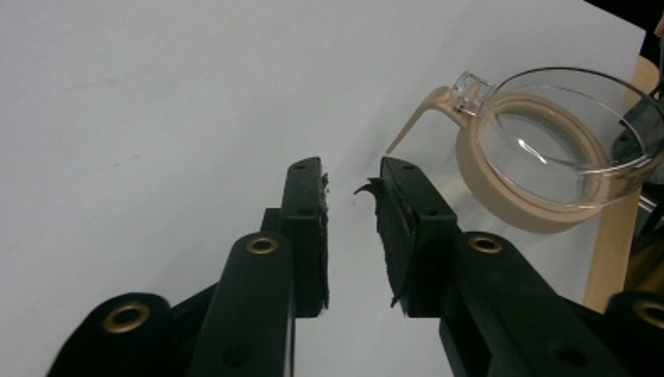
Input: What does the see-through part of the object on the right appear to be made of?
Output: It appears to be made of clear glass or clear plastic.
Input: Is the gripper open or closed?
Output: The gripper is open, with a gap between its two jaws.
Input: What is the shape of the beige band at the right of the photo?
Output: A circular ring.
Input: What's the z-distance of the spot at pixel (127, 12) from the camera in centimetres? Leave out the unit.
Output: 31
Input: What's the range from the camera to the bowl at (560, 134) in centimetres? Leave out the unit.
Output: 21
